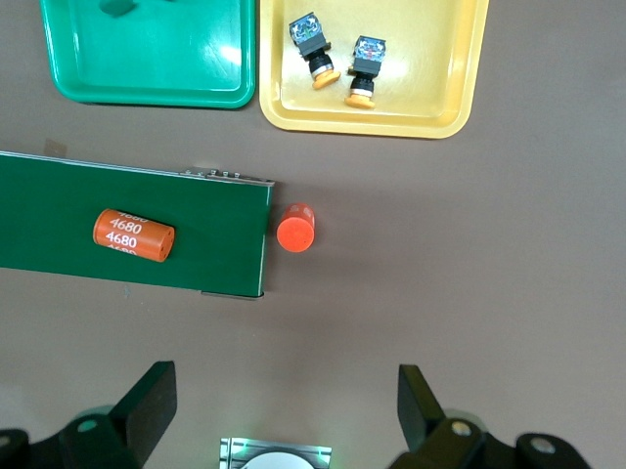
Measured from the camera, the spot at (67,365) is 24.5 inches away.
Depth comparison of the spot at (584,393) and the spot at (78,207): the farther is the spot at (584,393).
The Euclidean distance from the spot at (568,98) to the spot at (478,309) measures 12.5 inches.
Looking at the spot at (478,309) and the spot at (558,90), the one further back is the spot at (478,309).
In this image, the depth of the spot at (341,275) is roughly 22.4 inches.
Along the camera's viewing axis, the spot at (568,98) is 19.3 inches out.
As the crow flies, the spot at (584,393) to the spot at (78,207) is 32.3 inches.
